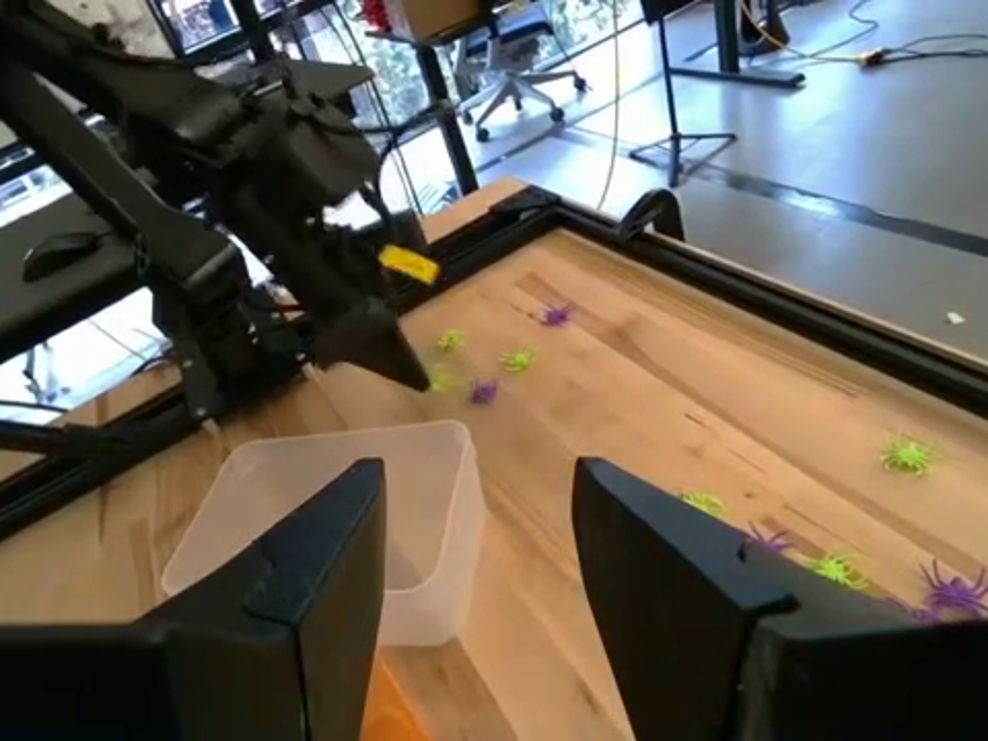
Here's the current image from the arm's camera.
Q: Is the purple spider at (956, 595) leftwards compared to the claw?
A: nope
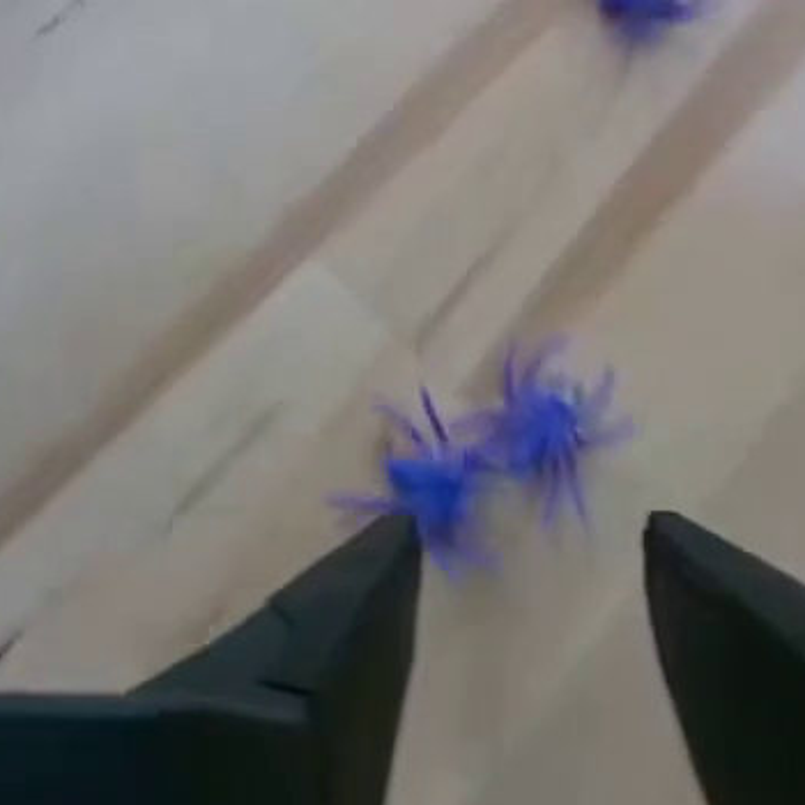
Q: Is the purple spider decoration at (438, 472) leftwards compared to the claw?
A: yep
